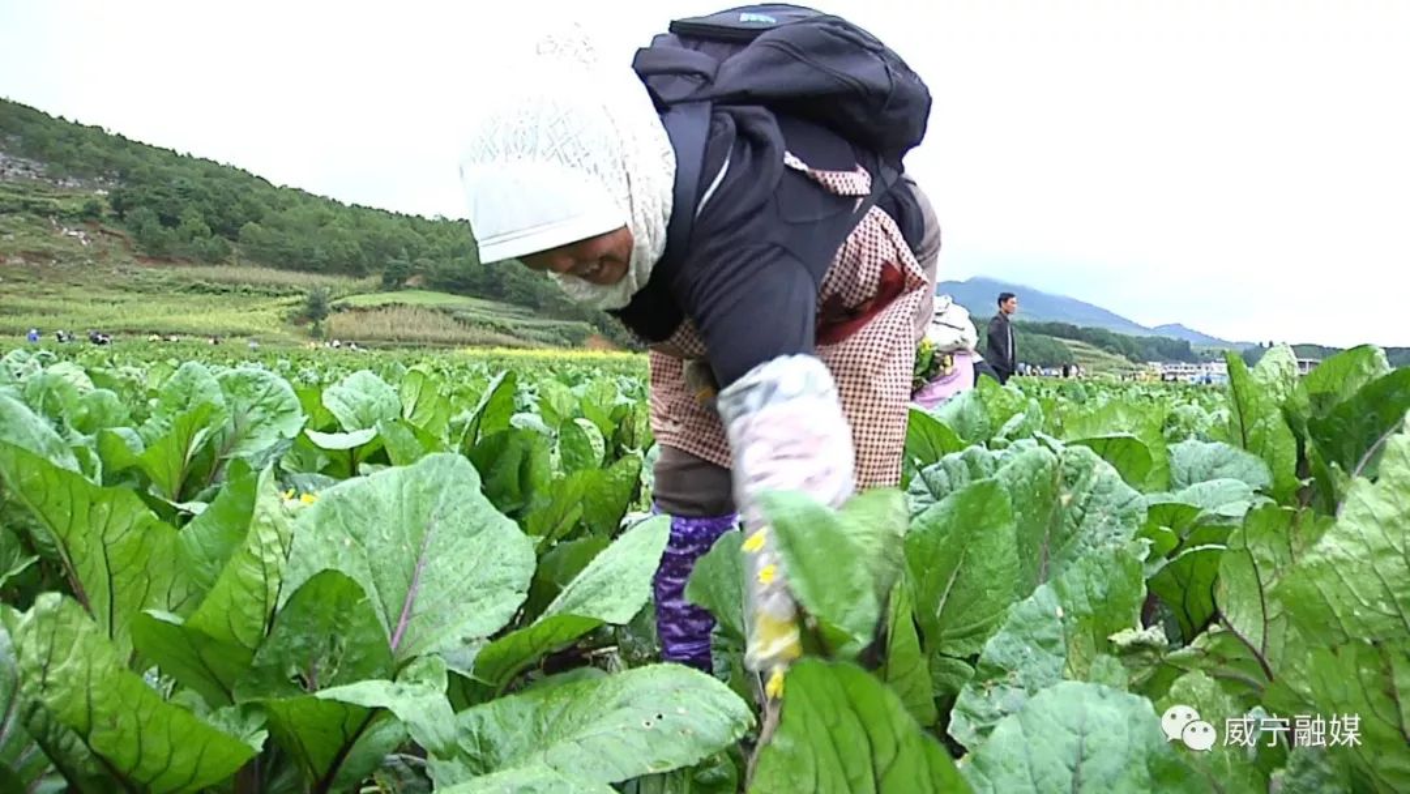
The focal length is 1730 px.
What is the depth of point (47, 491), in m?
1.613
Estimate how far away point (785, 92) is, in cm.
224.0
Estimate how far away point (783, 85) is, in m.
2.238
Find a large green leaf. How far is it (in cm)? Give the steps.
Position in the image: (421, 551)
Endpoints: (304, 512), (525, 592)
Size in pixels = √((525 − 304)² + (592 − 512)²) = 235 px
Actual size ≈ 22.0 cm
Distance from the camera = focal length × actual size / size in pixels = 1730 × 22.0 / 235 = 162.0 cm
